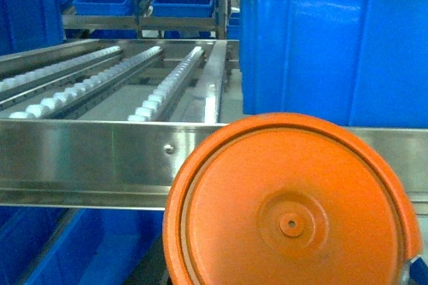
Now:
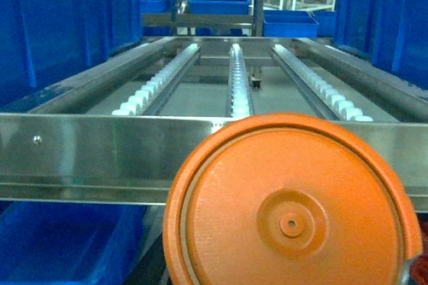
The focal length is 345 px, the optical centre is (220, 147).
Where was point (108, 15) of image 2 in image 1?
[2, 18]
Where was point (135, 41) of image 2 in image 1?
[53, 43]
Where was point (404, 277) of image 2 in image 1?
on the gripper
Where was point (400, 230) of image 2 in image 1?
on the gripper
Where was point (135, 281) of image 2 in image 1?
on the gripper
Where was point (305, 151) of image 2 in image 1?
moved
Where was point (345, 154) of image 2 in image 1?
on the gripper
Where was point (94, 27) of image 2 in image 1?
out of view
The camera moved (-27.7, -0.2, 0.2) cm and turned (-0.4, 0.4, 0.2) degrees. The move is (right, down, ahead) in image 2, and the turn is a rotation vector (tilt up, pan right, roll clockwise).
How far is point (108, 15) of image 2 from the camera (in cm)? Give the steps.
Match in image 1: (2, 18)
Lens distortion: small
With the camera's turn undone = (2, 18) rotated by (0.4, -0.4, -0.2) degrees = (-2, 15)
Parallax in x = -2 − 108 = -110 px
Pixels from centre = -2 − 220 = -222 px
Depth = (focal length × move right − pixels from centre × move ahead) ÷ parallax = (345 × (-27.7) − (-222) × 0.2) ÷ (-110) = (-9556.5 − (-44.4)) ÷ (-110) = -9512.1 ÷ (-110) = 86.5 cm
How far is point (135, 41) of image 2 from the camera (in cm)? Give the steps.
Match in image 1: (53, 43)
Lens distortion: small
With the camera's turn undone = (53, 43) rotated by (0.4, -0.4, -0.2) degrees = (49, 41)
Parallax in x = 49 − 135 = -86 px
Pixels from centre = 49 − 220 = -171 px
Depth = (focal length × move right − pixels from centre × move ahead) ÷ parallax = (345 × (-27.7) − (-171) × 0.2) ÷ (-86) = (-9556.5 − (-34.2)) ÷ (-86) = -9522.3 ÷ (-86) = 110.7 cm
